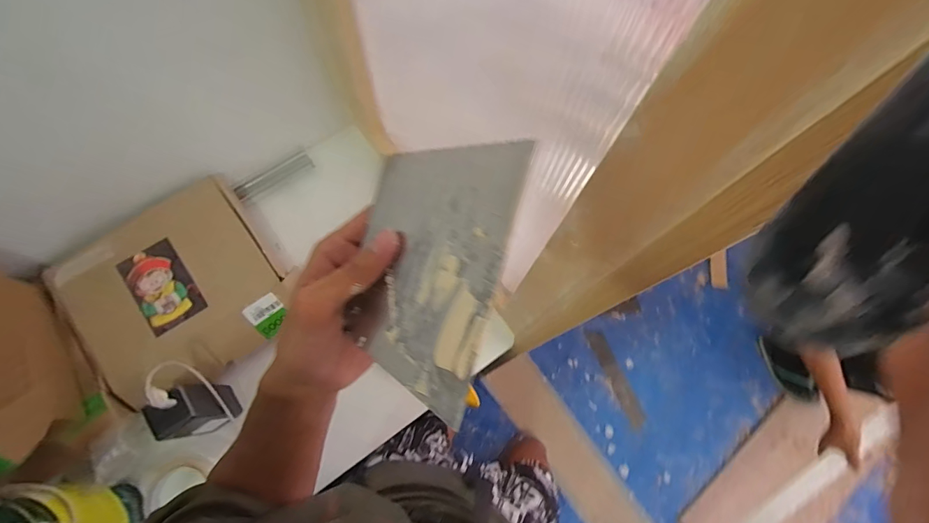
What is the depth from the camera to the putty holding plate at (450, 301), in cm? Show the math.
Edge pixels: (526, 139), (448, 427)
Physical size parallel to the image plane ≈ 16.3 cm
Apparent size = √((526 - 448)² + (427 - 139)²) = 298 px
Focal length ≈ 420 px
Depth = focal length · physical size / apparent size = 420 · 16.3 / 298 = 23.0 cm
